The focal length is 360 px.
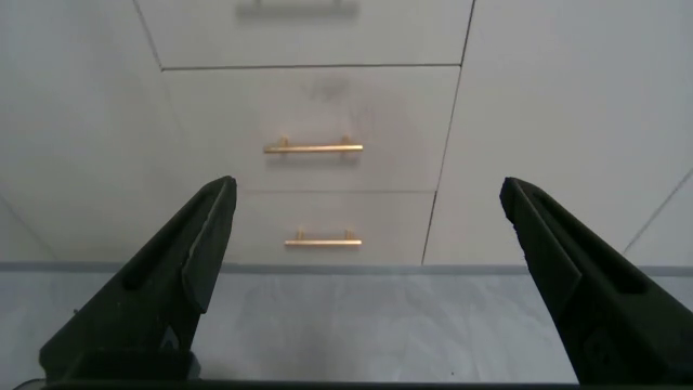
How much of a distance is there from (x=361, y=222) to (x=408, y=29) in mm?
346

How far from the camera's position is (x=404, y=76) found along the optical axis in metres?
0.46

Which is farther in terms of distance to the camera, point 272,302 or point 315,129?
point 272,302

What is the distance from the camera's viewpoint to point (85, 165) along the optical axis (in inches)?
23.64

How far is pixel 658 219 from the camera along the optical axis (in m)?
0.63

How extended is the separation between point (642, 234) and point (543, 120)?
1.209ft

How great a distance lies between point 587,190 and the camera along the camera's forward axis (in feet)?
1.92

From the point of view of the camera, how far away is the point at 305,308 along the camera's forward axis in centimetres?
80.3

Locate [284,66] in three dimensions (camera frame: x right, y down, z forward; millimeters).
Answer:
(-75, -168, 464)

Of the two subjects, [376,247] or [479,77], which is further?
[376,247]

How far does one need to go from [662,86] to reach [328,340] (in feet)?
2.29

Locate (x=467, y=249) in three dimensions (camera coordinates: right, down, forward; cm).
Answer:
(25.1, 10.9, 70.6)

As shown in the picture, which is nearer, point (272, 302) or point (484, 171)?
point (484, 171)

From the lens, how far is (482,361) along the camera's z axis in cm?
70.5

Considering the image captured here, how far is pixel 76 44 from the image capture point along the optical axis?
45.4 cm

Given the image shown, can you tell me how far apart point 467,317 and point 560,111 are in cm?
47.0

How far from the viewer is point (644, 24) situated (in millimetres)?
409

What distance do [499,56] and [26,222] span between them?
0.92m

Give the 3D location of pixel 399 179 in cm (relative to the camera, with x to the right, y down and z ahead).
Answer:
(9.4, -2.6, 58.4)

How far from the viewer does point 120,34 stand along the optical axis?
0.44 meters

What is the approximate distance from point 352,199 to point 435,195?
0.14 meters
